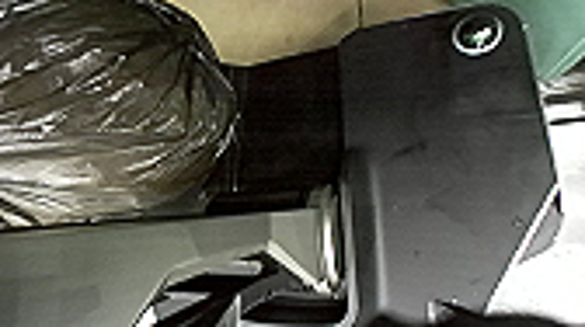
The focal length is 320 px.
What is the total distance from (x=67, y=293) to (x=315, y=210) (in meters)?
0.217

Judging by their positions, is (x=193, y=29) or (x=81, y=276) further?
(x=193, y=29)

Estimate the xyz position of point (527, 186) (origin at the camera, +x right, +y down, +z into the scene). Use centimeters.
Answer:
(24.5, 2.4, 32.6)

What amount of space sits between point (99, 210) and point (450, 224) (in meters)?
0.348

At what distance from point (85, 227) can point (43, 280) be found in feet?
0.092

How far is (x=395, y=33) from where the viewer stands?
390mm

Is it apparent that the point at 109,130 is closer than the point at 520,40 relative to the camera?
Yes

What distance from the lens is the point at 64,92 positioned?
0.223 meters

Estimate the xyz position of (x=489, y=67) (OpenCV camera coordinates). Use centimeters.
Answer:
(22.3, -10.8, 35.4)

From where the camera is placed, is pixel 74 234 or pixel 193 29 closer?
pixel 74 234

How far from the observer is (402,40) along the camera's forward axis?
0.387m

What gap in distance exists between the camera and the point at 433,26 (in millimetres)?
378

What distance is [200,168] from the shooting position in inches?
11.88

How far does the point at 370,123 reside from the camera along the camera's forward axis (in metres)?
0.385

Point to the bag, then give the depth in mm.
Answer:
[106, 113], 232 mm

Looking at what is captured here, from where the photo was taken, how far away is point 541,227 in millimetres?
340

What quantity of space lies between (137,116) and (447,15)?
363 mm

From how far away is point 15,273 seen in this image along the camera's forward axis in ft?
0.362
